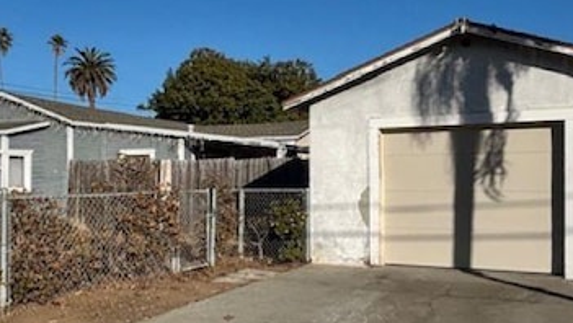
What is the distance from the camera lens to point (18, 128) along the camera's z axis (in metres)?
19.9

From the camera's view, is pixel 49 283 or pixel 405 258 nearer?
pixel 49 283

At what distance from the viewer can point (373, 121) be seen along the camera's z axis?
11.4 meters

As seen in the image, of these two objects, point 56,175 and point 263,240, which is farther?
point 56,175

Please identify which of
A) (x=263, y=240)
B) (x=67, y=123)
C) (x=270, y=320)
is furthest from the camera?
(x=67, y=123)

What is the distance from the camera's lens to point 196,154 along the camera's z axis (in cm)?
2235

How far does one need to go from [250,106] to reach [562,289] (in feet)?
131

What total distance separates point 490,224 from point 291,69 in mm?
42554

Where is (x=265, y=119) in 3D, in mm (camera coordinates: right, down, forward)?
(-1479, -2878, 48531)

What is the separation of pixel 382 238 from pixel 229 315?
4.39 m

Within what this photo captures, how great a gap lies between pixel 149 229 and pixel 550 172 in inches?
233

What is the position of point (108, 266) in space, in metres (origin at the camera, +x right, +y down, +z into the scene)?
(-2.38, 1.41, 9.26)

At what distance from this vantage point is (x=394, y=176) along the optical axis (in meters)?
11.5

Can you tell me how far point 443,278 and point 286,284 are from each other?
2328 mm

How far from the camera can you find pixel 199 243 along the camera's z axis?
1113 centimetres

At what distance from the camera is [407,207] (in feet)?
37.1

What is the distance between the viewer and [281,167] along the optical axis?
14.9 m

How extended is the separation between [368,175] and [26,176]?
40.5ft

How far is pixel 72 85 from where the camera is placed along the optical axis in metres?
60.8

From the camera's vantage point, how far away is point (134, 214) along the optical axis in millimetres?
9754

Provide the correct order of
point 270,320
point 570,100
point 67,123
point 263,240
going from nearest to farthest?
point 270,320 < point 570,100 < point 263,240 < point 67,123

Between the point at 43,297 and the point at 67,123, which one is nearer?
the point at 43,297

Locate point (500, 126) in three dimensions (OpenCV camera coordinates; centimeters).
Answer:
(324, -53, 1067)
